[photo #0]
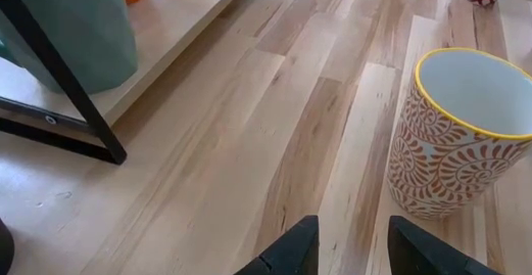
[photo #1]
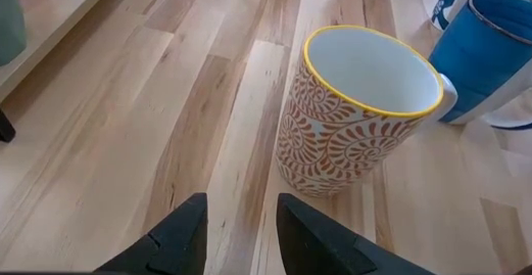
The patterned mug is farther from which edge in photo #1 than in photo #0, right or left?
right
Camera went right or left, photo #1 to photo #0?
left
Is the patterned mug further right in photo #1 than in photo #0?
no
